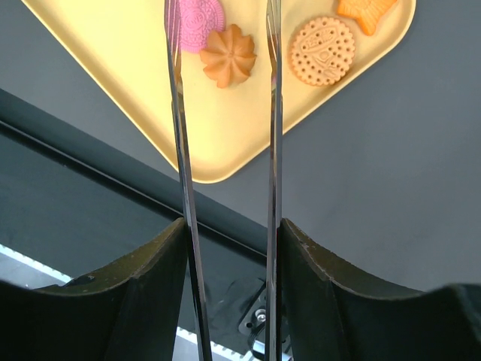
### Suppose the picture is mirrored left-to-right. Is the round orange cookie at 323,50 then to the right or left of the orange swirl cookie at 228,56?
Left

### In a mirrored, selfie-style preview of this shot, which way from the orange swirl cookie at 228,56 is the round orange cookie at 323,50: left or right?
Left

